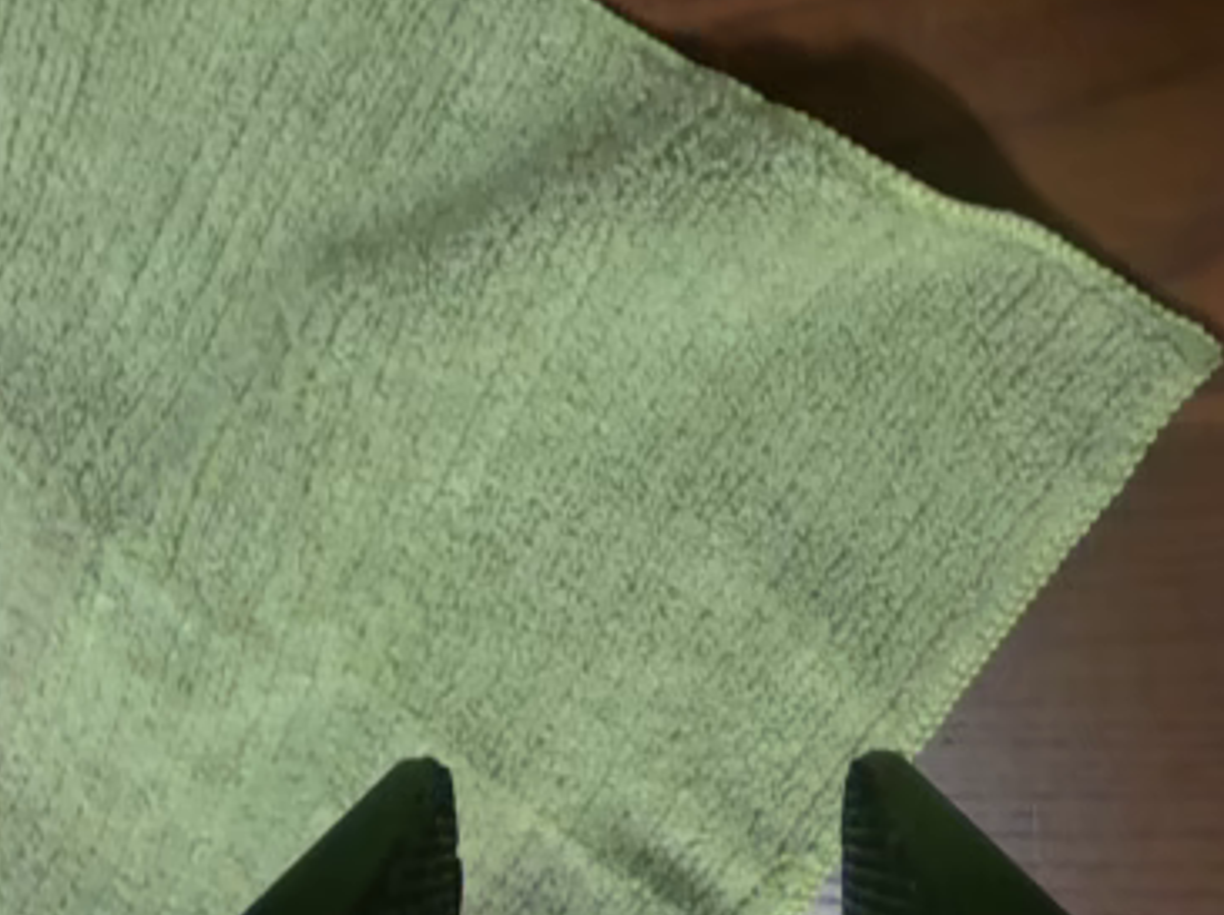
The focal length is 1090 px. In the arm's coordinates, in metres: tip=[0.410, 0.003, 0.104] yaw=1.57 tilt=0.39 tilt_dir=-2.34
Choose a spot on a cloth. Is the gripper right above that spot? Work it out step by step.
Cloth: at (397, 393)
Going straight down, the gripper lands at: (811, 532)
Gap right in the picture ≈ -0.081 m
Gap up in the picture ≈ 0.023 m
Picture right, in the arm's axes = (cos(yaw), sin(yaw)) = (cos(1.57), sin(1.57)) = (0.001, 1.000)
Picture up, in the arm's axes = (-sin(yaw), cos(yaw)) = (-1.000, 0.001)
Move = gap right * picture right + gap up * picture up = -0.081 * (0.001, 1.000) + 0.023 * (-1.000, 0.001) = (-0.023, -0.081) m
New position = tip + move = (0.410, 0.003) + (-0.023, -0.081) = (0.387, -0.078) m
Length of the move = sqrt((-0.023)^2 + (-0.081)^2) = 0.084 m
Lined up (within 0.02 m)? 0.084 >= 0.02, so no
